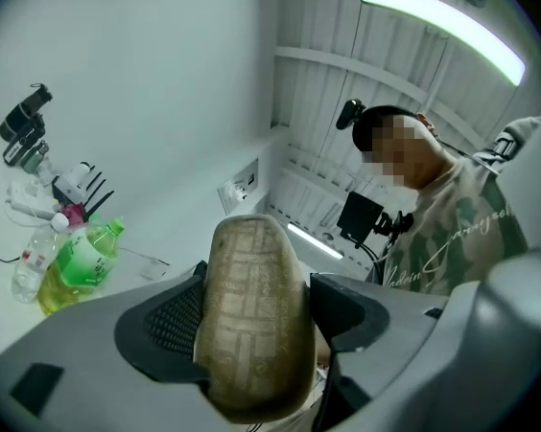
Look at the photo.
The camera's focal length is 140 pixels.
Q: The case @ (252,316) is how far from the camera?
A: Seen from the camera, the case @ (252,316) lies at a depth of 0.07 metres.
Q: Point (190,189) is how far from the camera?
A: Seen from the camera, point (190,189) lies at a depth of 1.11 metres.
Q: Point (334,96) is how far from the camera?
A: Seen from the camera, point (334,96) lies at a depth of 1.21 metres.
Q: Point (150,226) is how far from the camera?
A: Seen from the camera, point (150,226) lies at a depth of 0.89 metres.
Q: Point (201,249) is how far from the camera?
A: Seen from the camera, point (201,249) lies at a depth of 1.57 metres.
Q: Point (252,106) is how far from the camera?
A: Seen from the camera, point (252,106) lies at a depth of 1.25 metres.
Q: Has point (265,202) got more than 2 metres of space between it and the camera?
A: Yes.
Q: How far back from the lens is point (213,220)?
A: From the look of it, point (213,220) is 1.46 metres from the camera.
